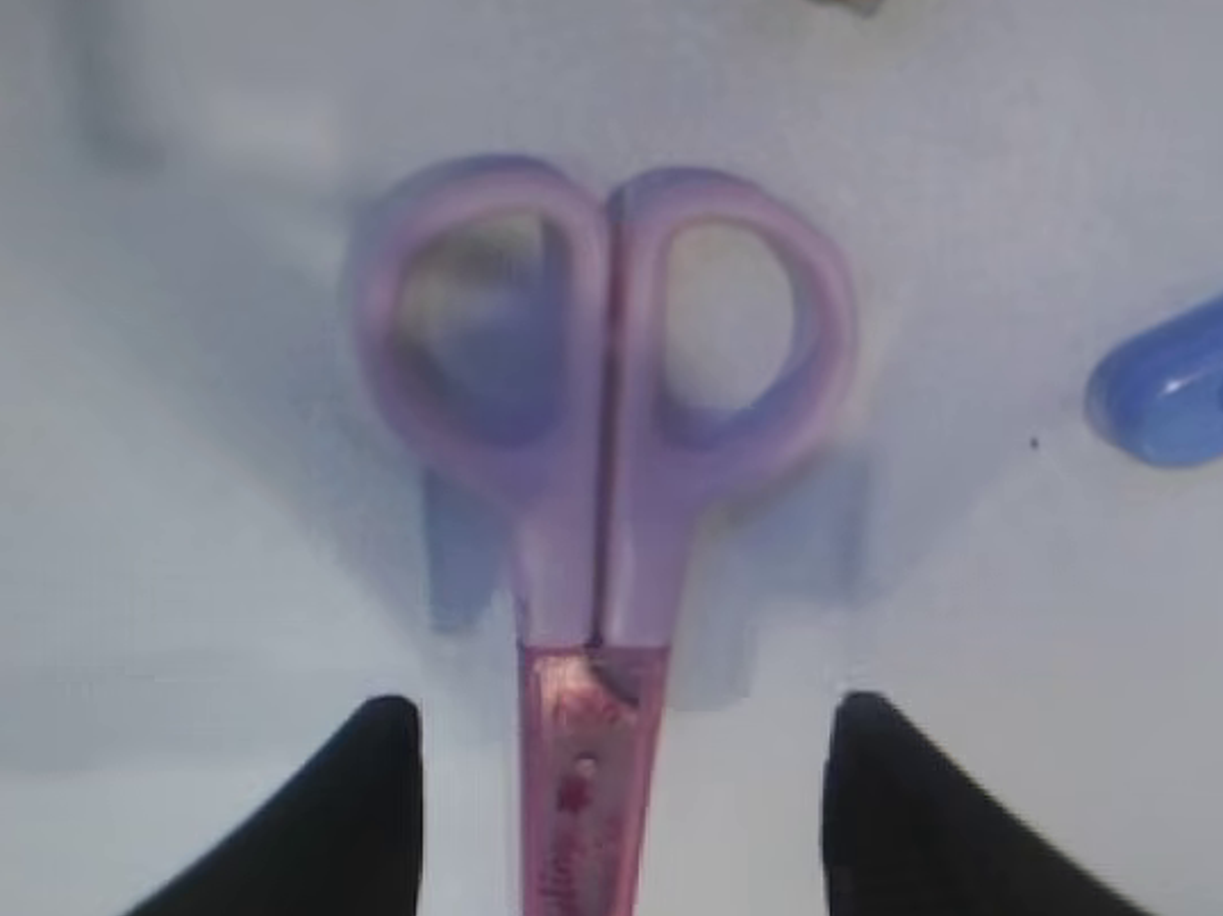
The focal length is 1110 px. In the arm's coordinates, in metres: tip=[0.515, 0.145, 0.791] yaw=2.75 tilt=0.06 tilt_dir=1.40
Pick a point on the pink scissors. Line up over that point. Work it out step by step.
Pink scissors: at (598, 585)
Where the gripper would land: (623, 697)
Offset right in the picture ≈ -0.003 m
Offset up in the picture ≈ 0.015 m
Picture right, in the arm's axes = (cos(yaw), sin(yaw)) = (cos(2.75), sin(2.75)) = (-0.924, 0.382)
Picture up, in the arm's axes = (-sin(yaw), cos(yaw)) = (-0.382, -0.924)
Move = offset right × picture right + offset up × picture up = -0.003 × (-0.924, 0.382) + 0.015 × (-0.382, -0.924) = (-0.003, -0.015) m
Goal = tip + move = (0.515, 0.145) + (-0.003, -0.015) = (0.512, 0.130) m
Distance to move = √((-0.003)² + (-0.015)²) = 0.015 m
Lined up to begin with (within 0.02 m)? 0.015 < 0.02, so yes
